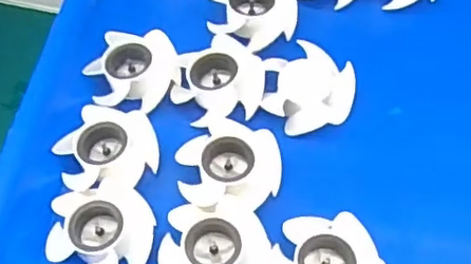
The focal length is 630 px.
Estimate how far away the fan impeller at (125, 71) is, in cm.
30.3
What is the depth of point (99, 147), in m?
0.27
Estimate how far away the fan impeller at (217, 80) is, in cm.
29.5
